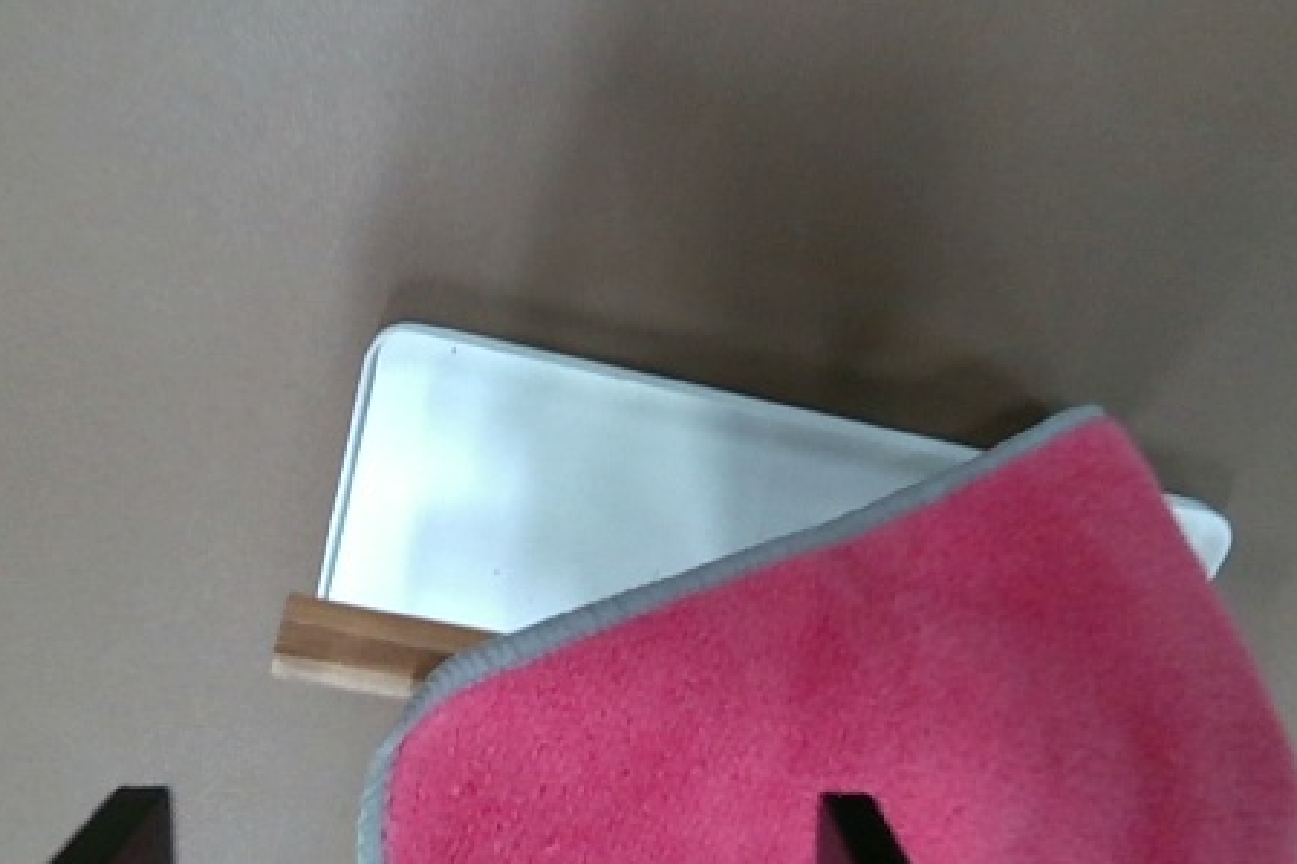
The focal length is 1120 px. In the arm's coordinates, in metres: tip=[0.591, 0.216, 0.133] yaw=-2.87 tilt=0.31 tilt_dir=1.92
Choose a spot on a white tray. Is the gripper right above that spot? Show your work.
White tray: at (524, 484)
Going straight down, the gripper lands at: (503, 712)
Error right in the picture ~ 0.002 m
Error up in the picture ~ -0.015 m, ignoring height (the point only appears above the landing spot because of the viewpoint)
Picture right, in the arm's axes = (cos(yaw), sin(yaw)) = (cos(-2.87), sin(-2.87)) = (-0.963, -0.268)
Picture up, in the arm's axes = (-sin(yaw), cos(yaw)) = (0.268, -0.963)
Move = error right * picture right + error up * picture up = 0.002 * (-0.963, -0.268) + (-0.015) * (0.268, -0.963) = (-0.006, 0.014) m
New position = tip + move = (0.591, 0.216) + (-0.006, 0.014) = (0.585, 0.230) m
Distance to move = sqrt((-0.006)**2 + 0.014**2) = 0.015 m
Lined up (within 0.02 m)? 0.015 < 0.02, so yes
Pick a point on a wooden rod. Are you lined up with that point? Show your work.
Wooden rod: at (333, 642)
Going straight down, the gripper lands at: (503, 712)
Error right in the picture ~ -0.029 m
Error up in the picture ~ 0.007 m
Picture right, in the arm's axes = (cos(yaw), sin(yaw)) = (cos(-2.87), sin(-2.87)) = (-0.963, -0.268)
Picture up, in the arm's axes = (-sin(yaw), cos(yaw)) = (0.268, -0.963)
Move = error right * picture right + error up * picture up = -0.029 * (-0.963, -0.268) + 0.007 * (0.268, -0.963) = (0.030, 0.001) m
New position = tip + move = (0.591, 0.216) + (0.030, 0.001) = (0.621, 0.217) m
Distance to move = sqrt(0.030**2 + 0.001**2) = 0.030 m
Lined up (within 0.02 m)? 0.030 >= 0.02, so no
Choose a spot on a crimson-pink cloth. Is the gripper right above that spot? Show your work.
Crimson-pink cloth: at (1000, 654)
Going straight down, the gripper lands at: (503, 712)
Error right in the picture ~ 0.095 m
Error up in the picture ~ -0.011 m, ignoring height (the point only appears above the landing spot because of the viewpoint)
Picture right, in the arm's axes = (cos(yaw), sin(yaw)) = (cos(-2.87), sin(-2.87)) = (-0.963, -0.268)
Picture up, in the arm's axes = (-sin(yaw), cos(yaw)) = (0.268, -0.963)
Move = error right * picture right + error up * picture up = 0.095 * (-0.963, -0.268) + (-0.011) * (0.268, -0.963) = (-0.094, -0.015) m
New position = tip + move = (0.591, 0.216) + (-0.094, -0.015) = (0.497, 0.201) m
Distance to move = sqrt((-0.094)**2 + (-0.015)**2) = 0.095 m
Lined up (within 0.02 m)? 0.095 >= 0.02, so no
